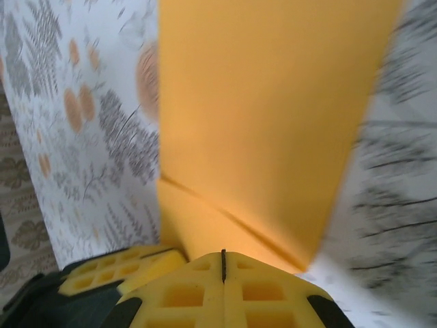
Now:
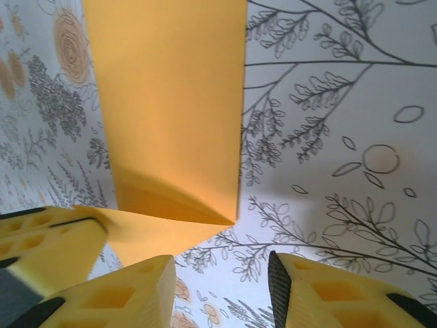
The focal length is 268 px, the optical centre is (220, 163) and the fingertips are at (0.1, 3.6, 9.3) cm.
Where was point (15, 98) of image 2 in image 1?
[80, 131]
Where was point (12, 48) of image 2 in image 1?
[85, 81]
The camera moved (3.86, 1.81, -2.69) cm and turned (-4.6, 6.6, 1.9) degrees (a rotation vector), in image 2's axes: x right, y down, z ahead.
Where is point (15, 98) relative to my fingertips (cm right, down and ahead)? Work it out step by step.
In image 1: (80, 131)
Lens distortion: small, but the parallax is too slight for a reliable depth
Depth: about 25.0 cm
Right of the camera: about -19.5 cm
Down from the camera: about -6.2 cm
Offset = (right, down, depth) - fingertips = (-19.5, -6.2, 25.0) - (0.1, 3.6, 9.3) = (-19.6, -9.8, 15.7) cm
Is that point where the fingertips would close? no
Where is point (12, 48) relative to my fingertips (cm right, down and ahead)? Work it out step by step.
In image 1: (85, 81)
Lens distortion: small
Corrected for the turn = (85, 81) rotated by (4.6, -6.6, -1.9) degrees = (36, 56)
Shift in x = 36 - 12 = 24 px
Pixels from centre = 36 - 220 = -184 px
Depth = (focal length * move right - pixels from centre * move ahead) / shift = (268 * 3.86 - (-184) * (-2.69)) / 24 = (1034.48 - 494.96) / 24 = 539.52 / 24 = 22.5 cm
Right of the camera: about -17.8 cm
Down from the camera: about -9.9 cm
Offset = (right, down, depth) - fingertips = (-17.8, -9.9, 22.5) - (0.1, 3.6, 9.3) = (-17.9, -13.5, 13.2) cm
Is that point where the fingertips would close? no
